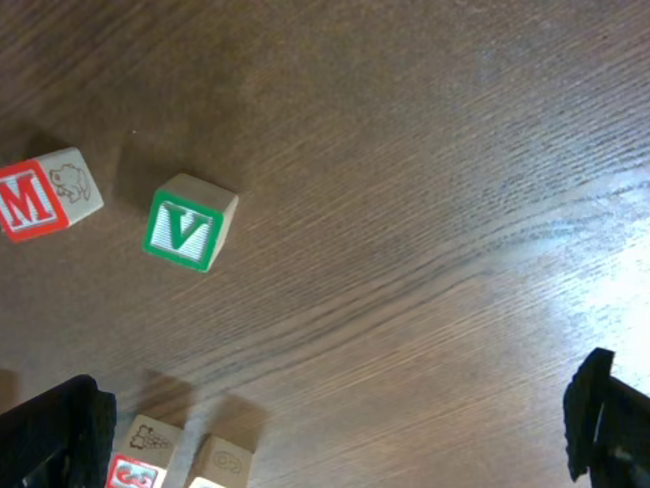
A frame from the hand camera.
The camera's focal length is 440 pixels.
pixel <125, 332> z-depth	239 mm.
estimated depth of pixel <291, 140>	198 mm.
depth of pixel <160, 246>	185 mm.
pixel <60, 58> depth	186 mm.
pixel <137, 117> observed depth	195 mm.
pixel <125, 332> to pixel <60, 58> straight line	139 mm.
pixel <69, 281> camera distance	227 mm.
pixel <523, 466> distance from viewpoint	272 mm.
